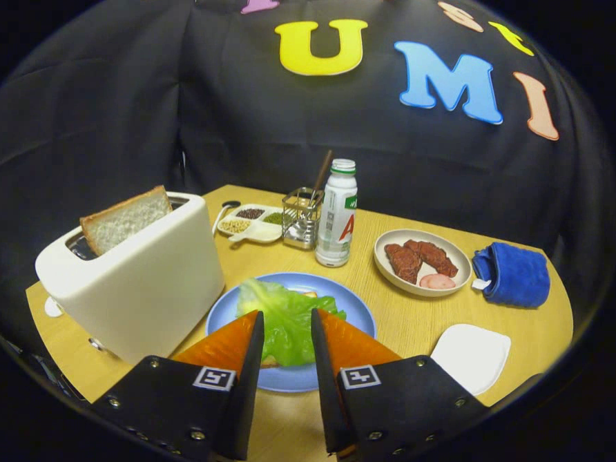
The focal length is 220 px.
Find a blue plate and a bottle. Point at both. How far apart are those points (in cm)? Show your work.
Blue plate: pixel (356, 311), depth ~ 27.0 cm
Bottle: pixel (336, 215), depth ~ 36.5 cm
Difference across the image ~ 15.2 cm
Depth difference = 36.5 - 27.0 = 9.5 cm
Total distance = sqrt(difference across the image**2 + depth difference**2) = sqrt(15.2**2 + 9.5**2) = 17.9 cm
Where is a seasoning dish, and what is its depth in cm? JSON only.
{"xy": [250, 222], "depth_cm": 56.6}
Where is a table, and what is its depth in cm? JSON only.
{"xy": [407, 324], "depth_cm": 26.2}
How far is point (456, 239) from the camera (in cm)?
49.8
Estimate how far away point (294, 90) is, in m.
0.613
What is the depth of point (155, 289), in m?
0.185
